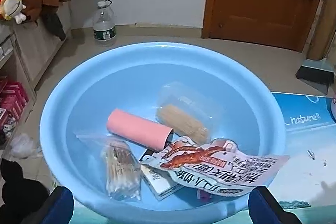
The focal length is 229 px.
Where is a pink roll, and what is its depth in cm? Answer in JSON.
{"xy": [137, 129], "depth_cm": 28.9}
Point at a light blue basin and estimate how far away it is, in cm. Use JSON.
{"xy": [64, 102], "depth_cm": 24.2}
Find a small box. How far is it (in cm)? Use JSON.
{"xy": [159, 183], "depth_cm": 24.3}
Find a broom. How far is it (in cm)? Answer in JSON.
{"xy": [319, 64], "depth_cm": 124.8}
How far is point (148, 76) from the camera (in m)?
0.321
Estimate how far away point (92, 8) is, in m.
1.449
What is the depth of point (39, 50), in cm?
110.9
